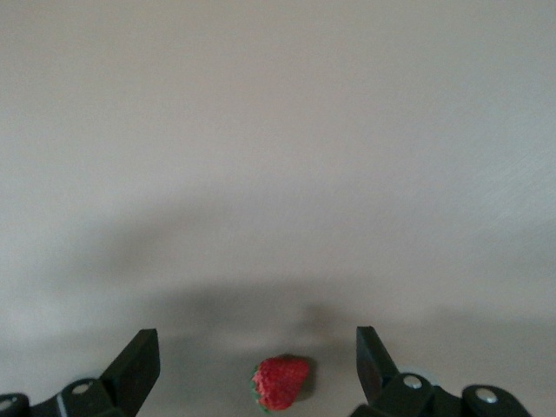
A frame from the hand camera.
### how should the end effector move to reach the strawberry, relative to itself
Give it in inches.
right: 0.4 in, then down: 2.0 in, then forward: 1.6 in

